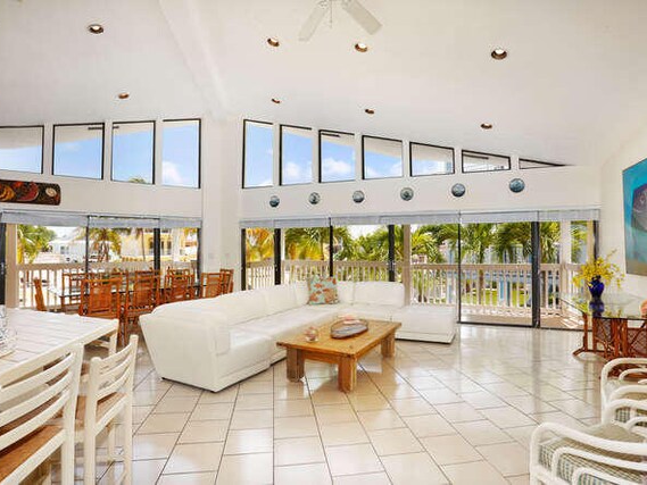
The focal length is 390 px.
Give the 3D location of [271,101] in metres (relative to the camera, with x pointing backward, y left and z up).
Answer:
(-6.73, 0.90, 2.42)

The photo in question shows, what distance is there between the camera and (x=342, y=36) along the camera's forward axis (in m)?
4.00

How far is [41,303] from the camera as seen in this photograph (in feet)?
16.6

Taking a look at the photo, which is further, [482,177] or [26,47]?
[482,177]

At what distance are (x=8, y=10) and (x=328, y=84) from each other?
3.45 m

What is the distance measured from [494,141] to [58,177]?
725cm

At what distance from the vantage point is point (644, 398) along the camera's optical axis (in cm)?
228

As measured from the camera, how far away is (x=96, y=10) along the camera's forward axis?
404 cm

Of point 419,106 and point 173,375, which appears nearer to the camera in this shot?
point 173,375

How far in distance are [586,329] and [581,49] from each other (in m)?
3.17

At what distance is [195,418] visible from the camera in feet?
10.1

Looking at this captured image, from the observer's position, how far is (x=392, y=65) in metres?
4.31

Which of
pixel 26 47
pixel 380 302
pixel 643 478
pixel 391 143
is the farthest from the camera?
pixel 391 143

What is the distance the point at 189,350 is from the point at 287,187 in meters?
4.83

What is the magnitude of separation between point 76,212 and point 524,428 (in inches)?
290

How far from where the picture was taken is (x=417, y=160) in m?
6.95

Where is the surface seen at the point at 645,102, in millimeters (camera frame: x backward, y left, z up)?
(-3868, -3210, 1395)

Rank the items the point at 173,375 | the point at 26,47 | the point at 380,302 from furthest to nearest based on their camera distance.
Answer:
1. the point at 380,302
2. the point at 26,47
3. the point at 173,375

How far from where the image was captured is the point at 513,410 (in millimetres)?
3156

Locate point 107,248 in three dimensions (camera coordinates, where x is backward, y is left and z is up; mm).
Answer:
(-7591, 4151, -109)

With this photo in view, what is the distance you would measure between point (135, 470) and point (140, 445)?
0.31m

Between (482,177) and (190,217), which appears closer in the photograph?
(482,177)

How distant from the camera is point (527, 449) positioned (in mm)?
2551
